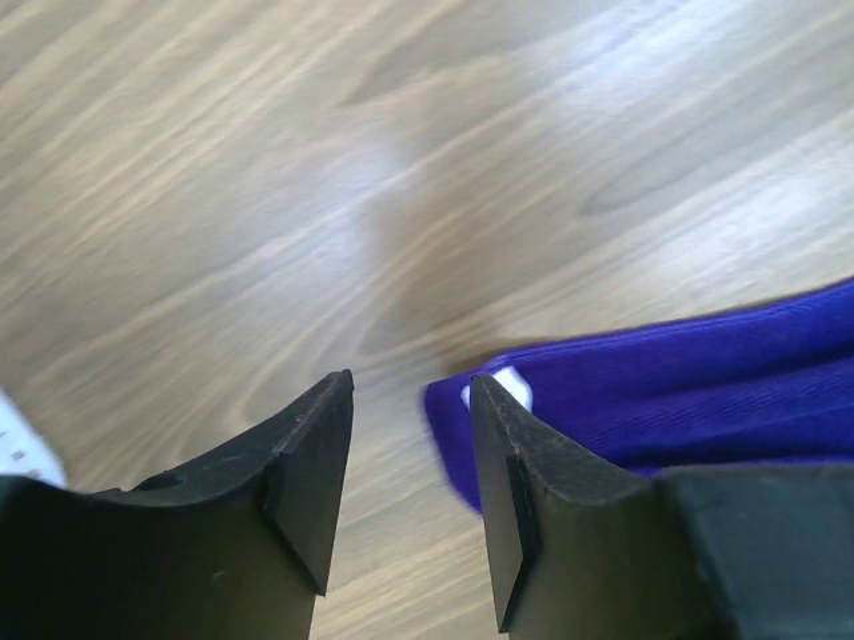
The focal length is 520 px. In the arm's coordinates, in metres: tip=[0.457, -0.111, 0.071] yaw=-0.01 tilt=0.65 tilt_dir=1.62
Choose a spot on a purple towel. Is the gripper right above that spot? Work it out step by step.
Purple towel: pixel (751, 386)
Spot straight below the gripper: (421, 338)
Error right in the picture ≈ 0.125 m
Error up in the picture ≈ -0.018 m
Picture right, in the arm's axes = (cos(yaw), sin(yaw)) = (cos(-0.01), sin(-0.01)) = (1.000, -0.010)
Picture up, in the arm's axes = (-sin(yaw), cos(yaw)) = (0.010, 1.000)
Move = error right * picture right + error up * picture up = 0.125 * (1.000, -0.010) + (-0.018) * (0.010, 1.000) = (0.125, -0.019) m
Goal = tip + move = (0.457, -0.111) + (0.125, -0.019) = (0.582, -0.130) m
Length of the move = sqrt(0.125^2 + (-0.019)^2) = 0.126 m
Lined up (within 0.02 m)? 0.126 >= 0.02, so no
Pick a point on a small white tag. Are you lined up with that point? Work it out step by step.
Small white tag: pixel (24, 454)
Spot straight below the gripper: (421, 338)
Error right in the picture ≈ -0.161 m
Error up in the picture ≈ -0.048 m
Picture right, in the arm's axes = (cos(yaw), sin(yaw)) = (cos(-0.01), sin(-0.01)) = (1.000, -0.010)
Picture up, in the arm's axes = (-sin(yaw), cos(yaw)) = (0.010, 1.000)
Move = error right * picture right + error up * picture up = -0.161 * (1.000, -0.010) + (-0.048) * (0.010, 1.000) = (-0.161, -0.046) m
Goal = tip + move = (0.457, -0.111) + (-0.161, -0.046) = (0.296, -0.157) m
Length of the move = sqrt((-0.161)^2 + (-0.046)^2) = 0.167 m
Lined up (within 0.02 m)? 0.167 >= 0.02, so no
